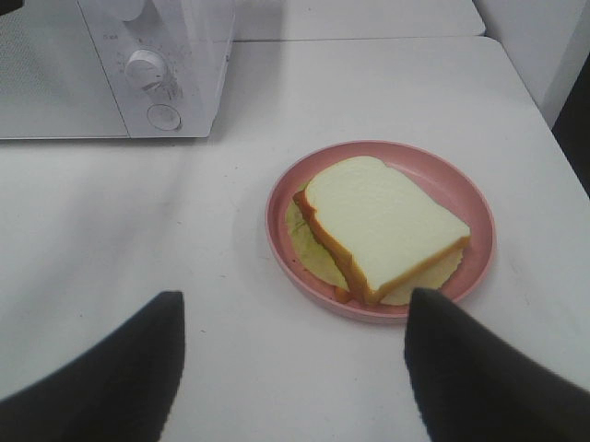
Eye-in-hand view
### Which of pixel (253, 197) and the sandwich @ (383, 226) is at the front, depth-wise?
The sandwich @ (383, 226)

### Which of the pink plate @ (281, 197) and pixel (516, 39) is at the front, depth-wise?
The pink plate @ (281, 197)

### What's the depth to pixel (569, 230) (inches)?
Roughly 17.8in

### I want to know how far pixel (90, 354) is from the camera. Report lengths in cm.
Roughly 8.4cm

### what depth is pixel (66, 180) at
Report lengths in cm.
Roughly 51.7cm

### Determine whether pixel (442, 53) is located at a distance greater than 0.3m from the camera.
Yep

